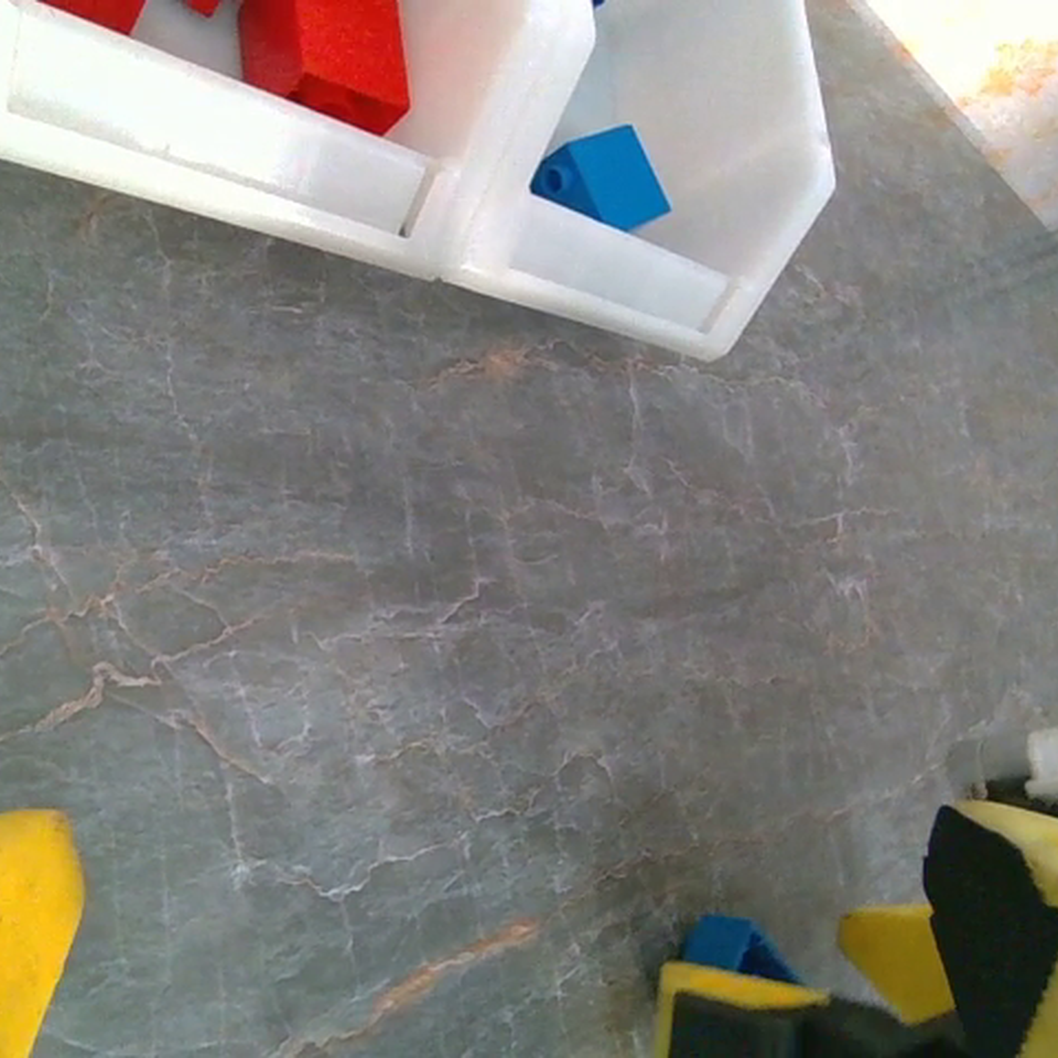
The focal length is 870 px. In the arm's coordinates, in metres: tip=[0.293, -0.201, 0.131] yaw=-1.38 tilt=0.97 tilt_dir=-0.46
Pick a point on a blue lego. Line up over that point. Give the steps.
Blue lego: pixel (600, 177)
Spot straight below the gripper: (126, 813)
Error right in the picture ≈ 0.112 m
Error up in the picture ≈ 0.185 m
Picture right, in the arm's axes = (cos(yaw), sin(yaw)) = (cos(-1.38), sin(-1.38)) = (0.190, -0.982)
Picture up, in the arm's axes = (-sin(yaw), cos(yaw)) = (0.982, 0.190)
Move = error right × picture right + error up × picture up = 0.112 × (0.190, -0.982) + 0.185 × (0.982, 0.190) = (0.203, -0.075) m
Target = tip + move = (0.293, -0.201) + (0.203, -0.075) = (0.496, -0.276) m
Distance to move = √(0.203² + (-0.075)²) = 0.216 m
Already lined up (within 0.02 m)? 0.216 ≥ 0.02, so no
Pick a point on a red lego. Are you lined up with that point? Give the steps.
Red lego: pixel (322, 54)
Spot straight below the gripper: (126, 813)
Error right in the picture ≈ 0.017 m
Error up in the picture ≈ 0.176 m
Picture right, in the arm's axes = (cos(yaw), sin(yaw)) = (cos(-1.38), sin(-1.38)) = (0.190, -0.982)
Picture up, in the arm's axes = (-sin(yaw), cos(yaw)) = (0.982, 0.190)
Move = error right × picture right + error up × picture up = 0.017 × (0.190, -0.982) + 0.176 × (0.982, 0.190) = (0.176, 0.017) m
Target = tip + move = (0.293, -0.201) + (0.176, 0.017) = (0.469, -0.184) m
Distance to move = √(0.176² + 0.017²) = 0.177 m
Lined up (within 0.02 m)? 0.177 ≥ 0.02, so no
